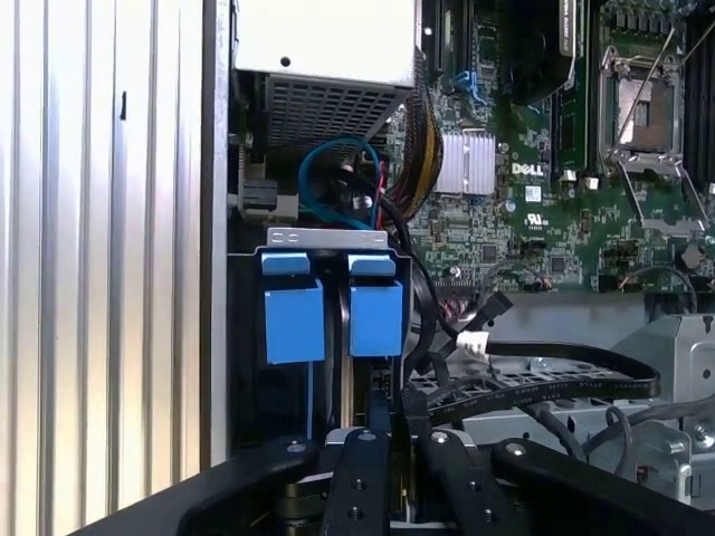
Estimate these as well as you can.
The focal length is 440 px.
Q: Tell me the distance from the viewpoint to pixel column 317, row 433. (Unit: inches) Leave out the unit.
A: 7.6
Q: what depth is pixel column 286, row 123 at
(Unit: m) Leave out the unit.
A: 0.193
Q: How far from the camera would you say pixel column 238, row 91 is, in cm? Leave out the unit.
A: 15.8
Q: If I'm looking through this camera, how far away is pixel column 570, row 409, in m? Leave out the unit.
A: 0.253
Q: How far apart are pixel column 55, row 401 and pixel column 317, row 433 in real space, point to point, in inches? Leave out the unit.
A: 7.8
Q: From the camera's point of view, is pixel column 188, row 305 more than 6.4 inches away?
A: yes
